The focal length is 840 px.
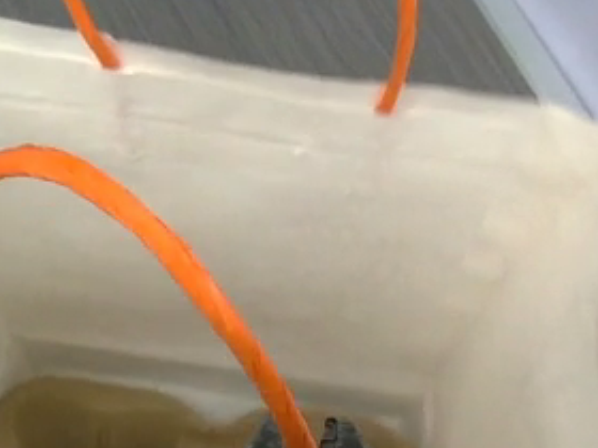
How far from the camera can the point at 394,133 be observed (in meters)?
0.247

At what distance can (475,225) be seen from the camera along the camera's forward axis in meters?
0.269

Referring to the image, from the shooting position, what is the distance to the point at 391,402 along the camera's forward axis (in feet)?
1.207

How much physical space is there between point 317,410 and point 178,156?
16.3 centimetres

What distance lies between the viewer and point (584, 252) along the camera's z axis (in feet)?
0.803

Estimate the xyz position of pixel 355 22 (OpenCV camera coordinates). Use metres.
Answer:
(0.038, -0.133, 0.580)

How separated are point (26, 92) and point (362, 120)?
0.317 feet

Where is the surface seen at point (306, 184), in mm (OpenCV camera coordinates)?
(3, -12, 268)

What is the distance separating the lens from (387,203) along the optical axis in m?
0.269

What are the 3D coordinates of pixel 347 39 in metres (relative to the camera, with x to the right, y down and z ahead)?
(0.032, -0.120, 0.574)

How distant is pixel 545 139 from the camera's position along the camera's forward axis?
0.238 meters

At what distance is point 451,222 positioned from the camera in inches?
10.66

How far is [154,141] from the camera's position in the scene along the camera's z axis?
0.261 meters

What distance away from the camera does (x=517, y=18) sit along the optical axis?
23.68 inches
